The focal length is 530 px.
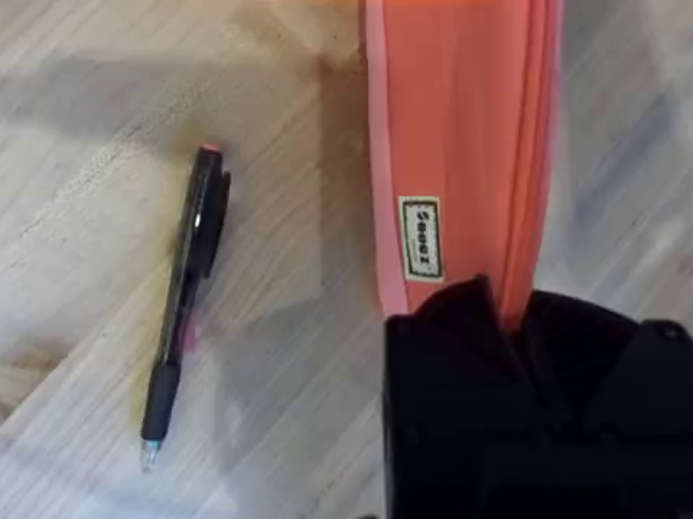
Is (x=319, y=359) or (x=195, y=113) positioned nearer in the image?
(x=195, y=113)

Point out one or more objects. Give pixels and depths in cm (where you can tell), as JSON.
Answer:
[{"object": "black pen", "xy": [185, 309], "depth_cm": 23.0}, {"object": "bag", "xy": [459, 131]}]

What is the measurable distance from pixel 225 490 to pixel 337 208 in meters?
0.145

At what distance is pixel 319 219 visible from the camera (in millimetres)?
251

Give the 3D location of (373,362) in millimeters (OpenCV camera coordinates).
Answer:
(14, 53, 268)

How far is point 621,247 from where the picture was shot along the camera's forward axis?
12.12 inches

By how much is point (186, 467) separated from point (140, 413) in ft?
0.113

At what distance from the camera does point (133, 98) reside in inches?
8.73

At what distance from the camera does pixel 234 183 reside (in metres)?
0.238

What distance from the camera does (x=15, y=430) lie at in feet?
0.735

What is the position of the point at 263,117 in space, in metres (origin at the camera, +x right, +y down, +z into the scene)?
(-0.037, -0.063, 0.237)

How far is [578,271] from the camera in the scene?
0.300 meters

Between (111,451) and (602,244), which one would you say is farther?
(602,244)

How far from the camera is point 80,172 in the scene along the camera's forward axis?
0.219 metres

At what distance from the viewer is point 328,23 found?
0.240 metres

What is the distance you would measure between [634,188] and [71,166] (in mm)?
295

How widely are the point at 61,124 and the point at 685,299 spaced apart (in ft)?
1.181
